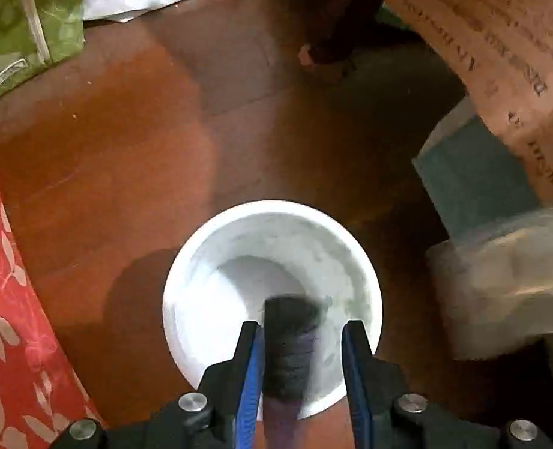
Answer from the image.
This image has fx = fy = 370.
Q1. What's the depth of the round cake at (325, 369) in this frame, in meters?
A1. This photo doesn't show any round cake.

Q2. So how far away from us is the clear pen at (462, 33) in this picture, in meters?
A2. I can't tell, because I don't see any clear pen.

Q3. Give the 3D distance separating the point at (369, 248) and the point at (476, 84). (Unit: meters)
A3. 0.310 metres

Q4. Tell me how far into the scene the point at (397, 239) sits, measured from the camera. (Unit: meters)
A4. 0.524 metres

